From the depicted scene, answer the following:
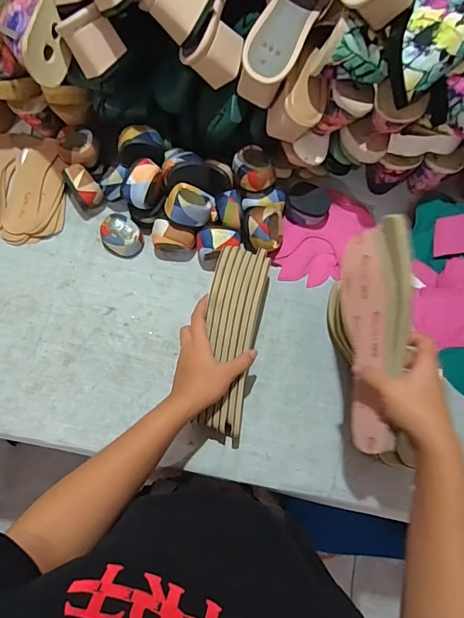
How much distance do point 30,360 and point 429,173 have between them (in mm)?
610

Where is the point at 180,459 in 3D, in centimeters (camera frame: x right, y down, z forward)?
(-6.8, 19.8, 52.7)

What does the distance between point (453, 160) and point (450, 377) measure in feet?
0.96

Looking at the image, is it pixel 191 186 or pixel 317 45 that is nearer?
pixel 317 45

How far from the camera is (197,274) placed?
622mm

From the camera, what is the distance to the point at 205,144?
0.61 m

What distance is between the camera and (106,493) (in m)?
0.36

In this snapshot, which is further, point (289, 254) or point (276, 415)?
point (289, 254)

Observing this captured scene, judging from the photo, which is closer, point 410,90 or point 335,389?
point 410,90

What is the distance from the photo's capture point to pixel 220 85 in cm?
54.8

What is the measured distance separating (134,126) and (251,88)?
0.17 meters

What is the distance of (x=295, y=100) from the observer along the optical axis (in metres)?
0.52

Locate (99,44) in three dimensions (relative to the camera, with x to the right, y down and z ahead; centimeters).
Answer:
(-14.8, -28.9, 48.6)

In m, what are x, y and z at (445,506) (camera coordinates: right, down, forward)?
(0.176, 0.165, 0.344)

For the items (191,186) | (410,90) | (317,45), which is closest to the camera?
(410,90)

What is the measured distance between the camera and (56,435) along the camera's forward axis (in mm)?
528

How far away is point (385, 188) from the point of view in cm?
65.6

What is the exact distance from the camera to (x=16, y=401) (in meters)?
0.54

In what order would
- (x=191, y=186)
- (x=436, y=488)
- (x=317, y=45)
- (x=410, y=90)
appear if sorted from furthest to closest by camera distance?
(x=191, y=186) → (x=317, y=45) → (x=410, y=90) → (x=436, y=488)

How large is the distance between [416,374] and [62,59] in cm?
52.1

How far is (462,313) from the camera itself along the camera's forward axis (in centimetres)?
60.0

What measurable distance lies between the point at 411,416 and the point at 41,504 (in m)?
0.33

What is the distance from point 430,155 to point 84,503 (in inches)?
23.89
